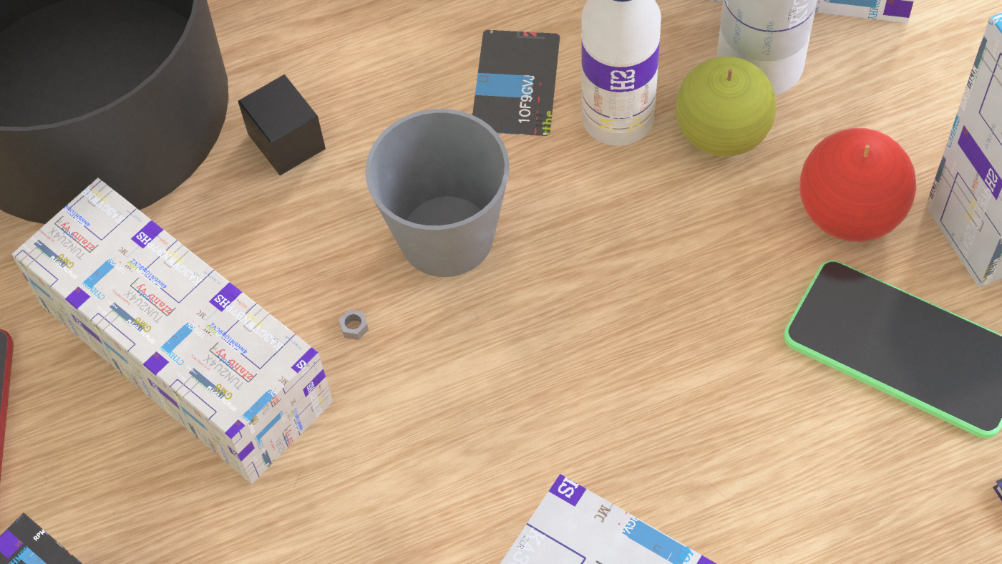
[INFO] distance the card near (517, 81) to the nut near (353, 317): 21.0 centimeters
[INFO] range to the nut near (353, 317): 106.1 centimeters
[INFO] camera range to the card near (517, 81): 114.9 centimeters
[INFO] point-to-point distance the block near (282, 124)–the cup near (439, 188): 11.1 centimeters
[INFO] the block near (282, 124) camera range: 109.1 centimeters
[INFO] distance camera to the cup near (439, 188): 109.6 centimeters
